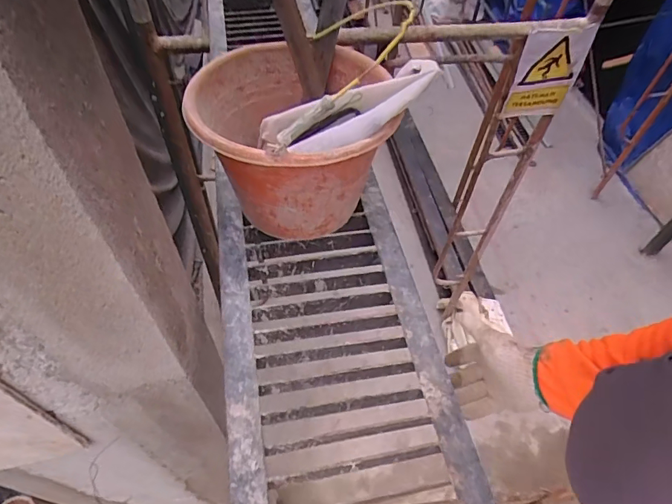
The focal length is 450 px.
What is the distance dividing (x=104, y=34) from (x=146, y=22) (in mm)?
1148

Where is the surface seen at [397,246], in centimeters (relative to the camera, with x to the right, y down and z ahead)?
(9.3, -0.8, 67.7)

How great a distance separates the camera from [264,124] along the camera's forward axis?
650 millimetres

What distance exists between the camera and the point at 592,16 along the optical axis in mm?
1189

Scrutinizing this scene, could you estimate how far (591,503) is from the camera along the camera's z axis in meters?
0.24

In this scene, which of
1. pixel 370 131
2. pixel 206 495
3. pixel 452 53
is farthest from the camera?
pixel 452 53

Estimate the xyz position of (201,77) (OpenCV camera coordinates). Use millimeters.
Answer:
(-189, -245, 636)

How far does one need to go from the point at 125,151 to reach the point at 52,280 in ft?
0.44

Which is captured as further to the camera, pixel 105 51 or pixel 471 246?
pixel 471 246

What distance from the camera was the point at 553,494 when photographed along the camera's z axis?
1156mm

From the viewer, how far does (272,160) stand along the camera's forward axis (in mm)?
514

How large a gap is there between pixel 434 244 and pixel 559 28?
1.71 metres

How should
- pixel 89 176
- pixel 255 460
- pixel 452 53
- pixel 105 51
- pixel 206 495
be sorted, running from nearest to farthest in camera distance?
pixel 89 176 → pixel 255 460 → pixel 206 495 → pixel 452 53 → pixel 105 51

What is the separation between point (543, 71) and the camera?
129.4cm

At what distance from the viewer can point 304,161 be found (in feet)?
1.69

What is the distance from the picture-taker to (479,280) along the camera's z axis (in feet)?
8.48

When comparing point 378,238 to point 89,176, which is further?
point 378,238

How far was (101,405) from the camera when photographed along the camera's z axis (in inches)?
23.88

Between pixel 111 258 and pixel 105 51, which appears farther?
pixel 105 51

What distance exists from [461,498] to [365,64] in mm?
577

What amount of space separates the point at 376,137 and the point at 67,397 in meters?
0.50

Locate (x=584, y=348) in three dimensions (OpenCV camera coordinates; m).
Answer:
(0.266, 0.104, 0.483)

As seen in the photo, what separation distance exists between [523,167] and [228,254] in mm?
1335
